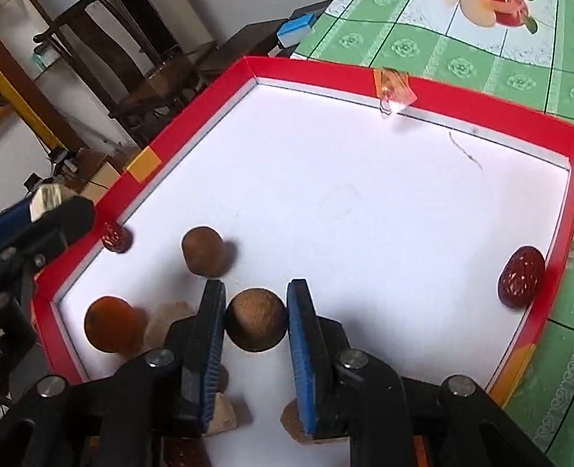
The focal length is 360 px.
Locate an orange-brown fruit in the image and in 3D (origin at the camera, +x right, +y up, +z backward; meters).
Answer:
[111, 323], at (-0.090, -0.049, -0.167)

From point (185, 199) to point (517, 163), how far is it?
207mm

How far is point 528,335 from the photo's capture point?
0.102 metres

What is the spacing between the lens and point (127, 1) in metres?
1.294

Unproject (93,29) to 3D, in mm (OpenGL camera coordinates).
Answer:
(-817, 860, -1178)

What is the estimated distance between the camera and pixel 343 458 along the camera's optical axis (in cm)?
11.7

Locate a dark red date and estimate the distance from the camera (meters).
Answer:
(190,462), 0.125 meters

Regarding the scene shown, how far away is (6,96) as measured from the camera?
123.7 centimetres

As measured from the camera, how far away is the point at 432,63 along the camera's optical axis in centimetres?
23.0

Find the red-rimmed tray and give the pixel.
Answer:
(573, 191)

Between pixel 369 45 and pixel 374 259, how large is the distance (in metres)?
0.188

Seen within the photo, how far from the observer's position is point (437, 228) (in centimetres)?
15.8

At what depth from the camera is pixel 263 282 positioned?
176 millimetres

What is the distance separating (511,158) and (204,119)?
21.8 centimetres

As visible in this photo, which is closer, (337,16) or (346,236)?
(346,236)

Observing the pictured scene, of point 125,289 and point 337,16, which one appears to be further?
point 337,16

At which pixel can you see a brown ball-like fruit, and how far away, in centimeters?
(256, 320), 11.3 centimeters

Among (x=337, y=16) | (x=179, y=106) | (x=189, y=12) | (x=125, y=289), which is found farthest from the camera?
(x=189, y=12)

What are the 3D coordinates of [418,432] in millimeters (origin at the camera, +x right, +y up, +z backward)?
(32, -48, -72)

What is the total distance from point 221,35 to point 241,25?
7.80 inches

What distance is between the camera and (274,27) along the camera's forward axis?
1170 millimetres
